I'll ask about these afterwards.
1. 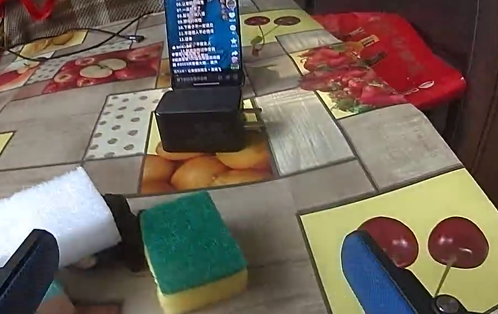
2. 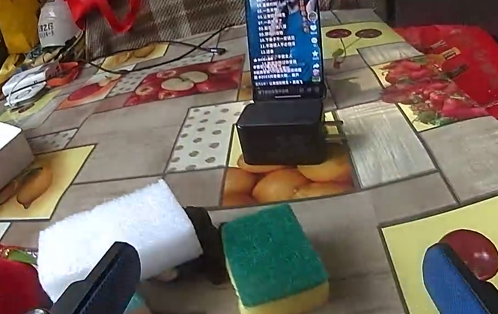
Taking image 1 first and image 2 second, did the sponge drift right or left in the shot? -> right
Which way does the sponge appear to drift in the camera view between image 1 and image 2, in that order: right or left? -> right
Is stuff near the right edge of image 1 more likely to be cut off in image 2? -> yes
